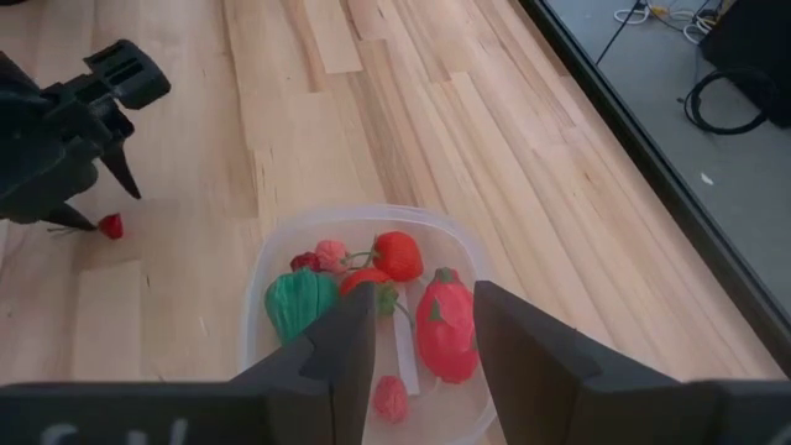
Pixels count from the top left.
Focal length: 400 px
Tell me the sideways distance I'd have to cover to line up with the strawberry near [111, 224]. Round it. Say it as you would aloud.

Left by twenty-three centimetres

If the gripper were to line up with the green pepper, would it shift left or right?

Left

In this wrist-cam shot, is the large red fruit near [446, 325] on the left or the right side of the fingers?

Right

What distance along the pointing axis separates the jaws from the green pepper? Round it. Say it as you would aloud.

Fourteen centimetres

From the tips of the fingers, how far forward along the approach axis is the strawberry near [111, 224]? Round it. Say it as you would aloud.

Twenty centimetres

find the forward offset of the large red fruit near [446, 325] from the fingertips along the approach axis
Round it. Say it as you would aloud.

Thirteen centimetres

